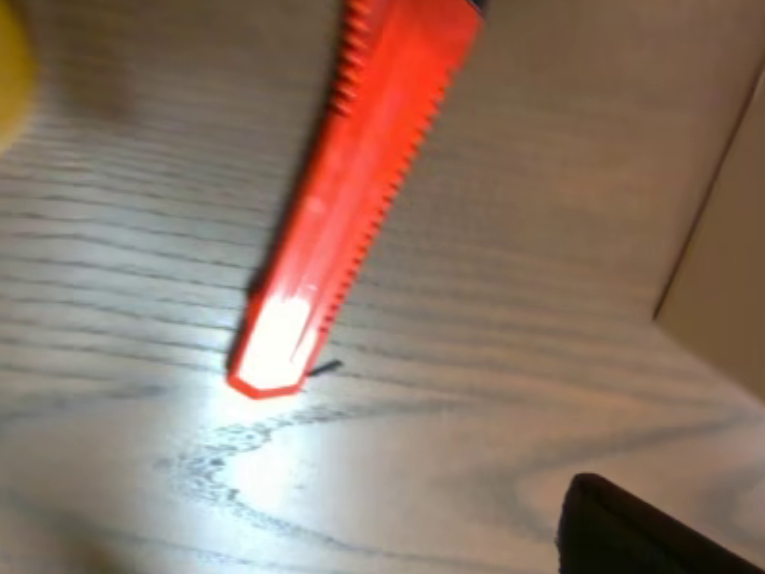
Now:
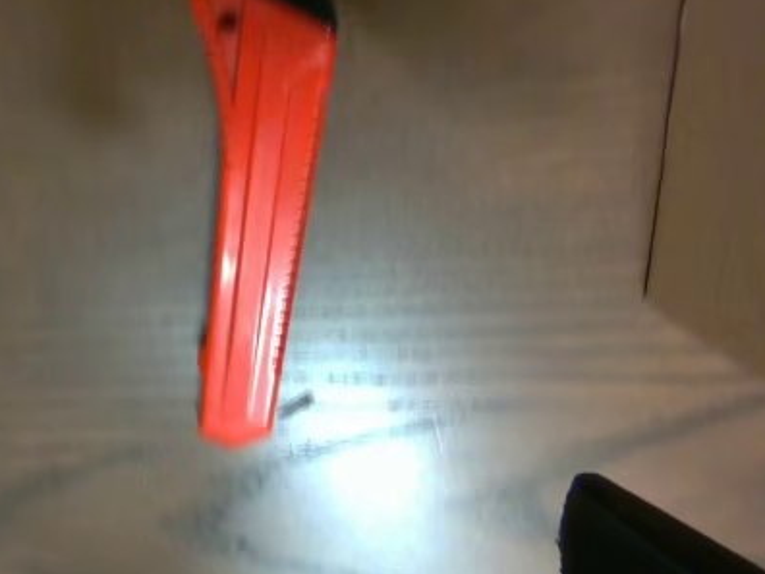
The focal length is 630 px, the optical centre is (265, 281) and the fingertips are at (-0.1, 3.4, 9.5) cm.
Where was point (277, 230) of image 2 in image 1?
[368, 197]
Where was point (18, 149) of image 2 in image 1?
[111, 48]
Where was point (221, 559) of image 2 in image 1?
[206, 508]
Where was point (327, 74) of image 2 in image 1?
[463, 53]
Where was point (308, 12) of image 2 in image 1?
out of view
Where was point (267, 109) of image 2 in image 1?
[400, 72]
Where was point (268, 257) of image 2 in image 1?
[352, 221]
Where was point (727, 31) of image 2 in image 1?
out of view
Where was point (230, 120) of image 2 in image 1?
[360, 73]
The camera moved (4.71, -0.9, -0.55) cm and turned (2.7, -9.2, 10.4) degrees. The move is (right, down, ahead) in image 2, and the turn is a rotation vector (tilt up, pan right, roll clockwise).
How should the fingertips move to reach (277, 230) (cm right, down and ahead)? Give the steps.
Match in image 1: (368, 197)
Lens distortion: small
With the camera's turn undone = (368, 197) rotated by (-2.7, 9.2, -10.4) degrees = (459, 197)
Disparity in x = 459 - 277 = 182 px
Pixels from centre = 459 - 265 = 194 px
Depth = (focal length * move right - pixels from centre * move ahead) / disparity = (630 * 4.71 - 194 * (-0.55)) / 182 = (2967.3 - (-106.7)) / 182 = 3074 / 182 = 16.9 cm
Right of the camera = (x - centre x) * depth / focal length = (277 - 265) * 16.9 / 630 = 0.3 cm
Down from the camera = (y - centre y) * depth / focal length = (230 - 281) * 16.9 / 630 = -1.4 cm
Offset = (right, down, depth) - fingertips = (0.3, -1.4, 16.9) - (-0.1, 3.4, 9.5) = (0.4, -4.8, 7.4) cm
Between the fingers? no
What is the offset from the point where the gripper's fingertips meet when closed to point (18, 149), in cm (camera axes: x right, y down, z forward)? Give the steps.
Match in image 1: (111, 48)
Lens distortion: small
With the camera's turn undone = (111, 48) rotated by (-2.7, 9.2, -10.4) degrees = (181, 109)
Disparity in x = 181 - 18 = 163 px
Pixels from centre = 181 - 265 = -84 px
Depth = (focal length * move right - pixels from centre * move ahead) / disparity = (630 * 4.71 - (-84) * (-0.55)) / 163 = (2967.3 - 46.2) / 163 = 2921.1 / 163 = 17.9 cm
Right of the camera = (x - centre x) * depth / focal length = (18 - 265) * 17.9 / 630 = -7.0 cm
Down from the camera = (y - centre y) * depth / focal length = (149 - 281) * 17.9 / 630 = -3.8 cm
Offset = (right, down, depth) - fingertips = (-7.0, -3.8, 17.9) - (-0.1, 3.4, 9.5) = (-6.9, -7.2, 8.4) cm
Between the fingers? no
